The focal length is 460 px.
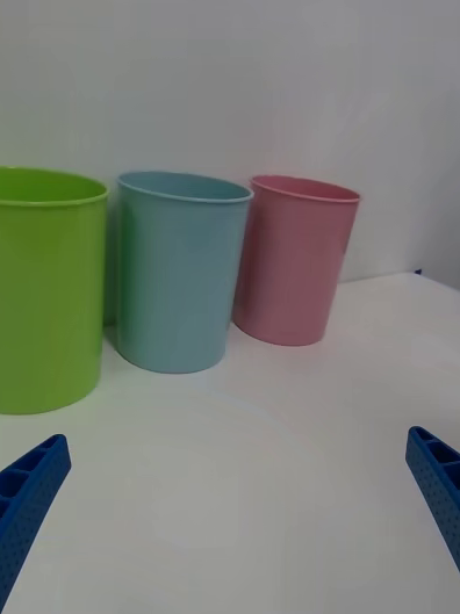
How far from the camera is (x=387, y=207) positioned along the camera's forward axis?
0.899m

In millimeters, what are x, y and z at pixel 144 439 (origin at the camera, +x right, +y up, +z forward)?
(-83, -129, 443)

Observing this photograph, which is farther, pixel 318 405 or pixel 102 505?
pixel 318 405

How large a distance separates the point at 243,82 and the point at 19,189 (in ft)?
1.039

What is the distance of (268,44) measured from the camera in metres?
0.601

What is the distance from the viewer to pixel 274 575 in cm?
33.1

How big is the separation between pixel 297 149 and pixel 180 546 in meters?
0.574

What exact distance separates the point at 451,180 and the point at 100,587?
1.002 meters

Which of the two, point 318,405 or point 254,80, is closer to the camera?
point 318,405

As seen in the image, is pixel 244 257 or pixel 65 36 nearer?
pixel 65 36

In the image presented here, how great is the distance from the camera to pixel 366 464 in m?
0.447

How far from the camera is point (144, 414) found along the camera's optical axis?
47.6 centimetres

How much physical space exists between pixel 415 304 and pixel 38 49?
0.726 metres

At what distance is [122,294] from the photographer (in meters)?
0.541

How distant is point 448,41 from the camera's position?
2.587 feet

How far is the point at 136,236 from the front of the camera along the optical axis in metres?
0.495

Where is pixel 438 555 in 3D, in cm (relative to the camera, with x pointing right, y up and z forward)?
(17.2, -20.5, 36.5)

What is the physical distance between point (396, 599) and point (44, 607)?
247 millimetres

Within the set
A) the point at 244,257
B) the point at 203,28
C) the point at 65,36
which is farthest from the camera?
the point at 244,257

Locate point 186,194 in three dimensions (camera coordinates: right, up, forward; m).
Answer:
(-0.057, 0.147, 0.601)

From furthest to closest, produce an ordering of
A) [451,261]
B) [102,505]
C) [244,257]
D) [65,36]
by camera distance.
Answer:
1. [451,261]
2. [244,257]
3. [65,36]
4. [102,505]

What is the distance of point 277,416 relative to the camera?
0.503m

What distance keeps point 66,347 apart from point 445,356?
0.541m
